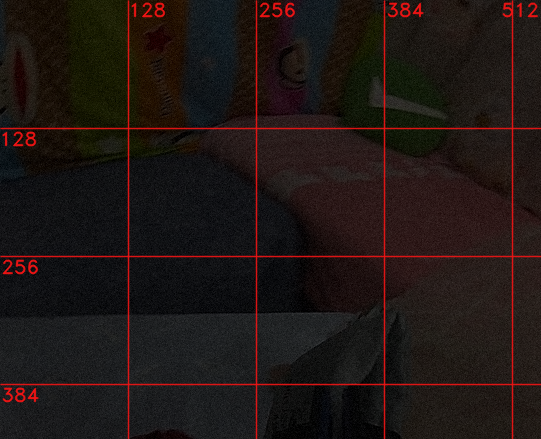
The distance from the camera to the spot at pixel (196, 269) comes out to 25.6 inches.
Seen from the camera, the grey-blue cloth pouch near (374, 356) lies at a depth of 4.5 inches.
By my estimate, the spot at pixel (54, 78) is 26.6 inches from the camera.
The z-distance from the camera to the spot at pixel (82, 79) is 28.0 inches.
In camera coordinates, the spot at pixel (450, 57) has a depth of 42.2 inches.
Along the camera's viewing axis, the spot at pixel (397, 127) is 44.5 inches out.
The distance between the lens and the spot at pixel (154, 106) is 33.7 inches.
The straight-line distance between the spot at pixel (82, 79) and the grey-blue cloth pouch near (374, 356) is 31.9 inches.
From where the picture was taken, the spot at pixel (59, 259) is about 20.8 inches away.
